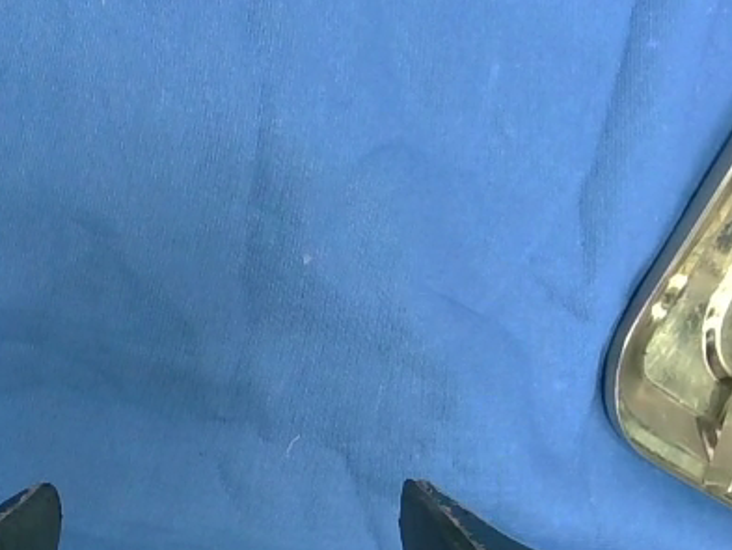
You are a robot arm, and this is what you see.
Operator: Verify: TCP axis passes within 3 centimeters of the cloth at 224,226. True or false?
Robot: true
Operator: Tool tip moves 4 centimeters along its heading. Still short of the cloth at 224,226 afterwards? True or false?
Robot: true
